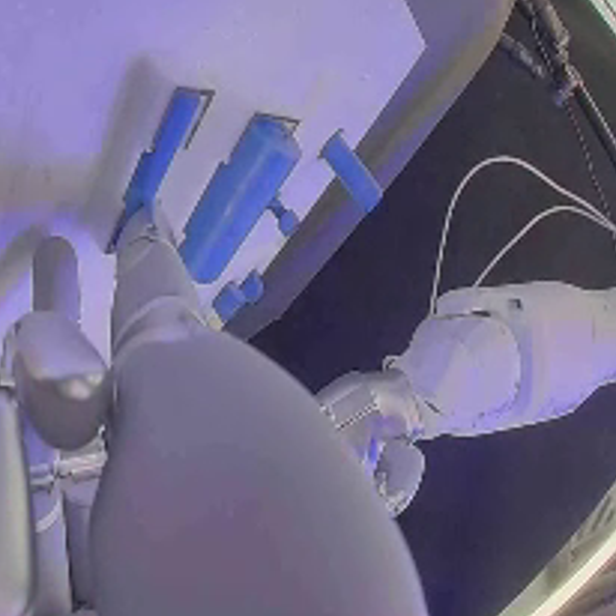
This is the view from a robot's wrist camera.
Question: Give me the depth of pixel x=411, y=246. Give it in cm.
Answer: 80.6

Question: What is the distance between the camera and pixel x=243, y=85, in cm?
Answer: 14.9

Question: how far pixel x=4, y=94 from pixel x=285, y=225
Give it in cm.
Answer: 18.8

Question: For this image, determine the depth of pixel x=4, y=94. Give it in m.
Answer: 0.068

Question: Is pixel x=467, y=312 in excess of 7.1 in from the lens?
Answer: Yes

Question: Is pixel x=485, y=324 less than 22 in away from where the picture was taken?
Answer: Yes

